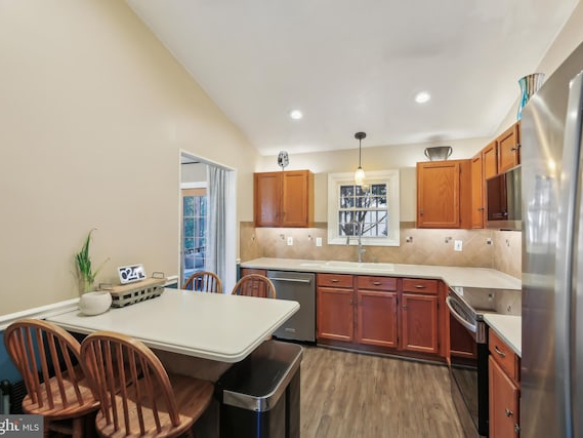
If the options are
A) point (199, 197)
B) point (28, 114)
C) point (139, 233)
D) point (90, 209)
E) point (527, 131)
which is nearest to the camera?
point (527, 131)

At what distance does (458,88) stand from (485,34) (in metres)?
0.54

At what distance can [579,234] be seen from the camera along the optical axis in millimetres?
540

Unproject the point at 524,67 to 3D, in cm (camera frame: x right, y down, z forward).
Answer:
(190, -123, 211)

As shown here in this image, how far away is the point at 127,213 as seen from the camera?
2094 millimetres

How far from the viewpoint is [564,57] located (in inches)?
68.0

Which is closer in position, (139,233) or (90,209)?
(90,209)

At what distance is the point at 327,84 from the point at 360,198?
1.56 meters

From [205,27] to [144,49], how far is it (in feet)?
1.73

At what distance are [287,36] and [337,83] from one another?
2.12ft

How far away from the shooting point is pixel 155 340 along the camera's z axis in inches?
50.1

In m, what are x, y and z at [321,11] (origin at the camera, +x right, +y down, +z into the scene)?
(0.22, -1.52, 1.96)

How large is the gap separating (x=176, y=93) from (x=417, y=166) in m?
2.66

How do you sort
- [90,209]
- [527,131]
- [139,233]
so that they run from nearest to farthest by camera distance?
[527,131]
[90,209]
[139,233]

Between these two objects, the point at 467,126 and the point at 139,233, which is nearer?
the point at 139,233

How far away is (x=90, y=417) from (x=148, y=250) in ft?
3.81

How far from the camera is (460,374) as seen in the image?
1.92 meters

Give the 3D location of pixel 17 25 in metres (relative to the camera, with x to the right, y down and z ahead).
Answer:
(-1.49, -1.06, 1.51)

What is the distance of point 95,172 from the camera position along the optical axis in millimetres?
1869

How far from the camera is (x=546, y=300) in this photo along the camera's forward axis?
67 cm

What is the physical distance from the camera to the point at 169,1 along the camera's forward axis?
6.69 ft

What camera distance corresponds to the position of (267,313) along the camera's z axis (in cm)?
157

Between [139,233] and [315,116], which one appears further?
[315,116]
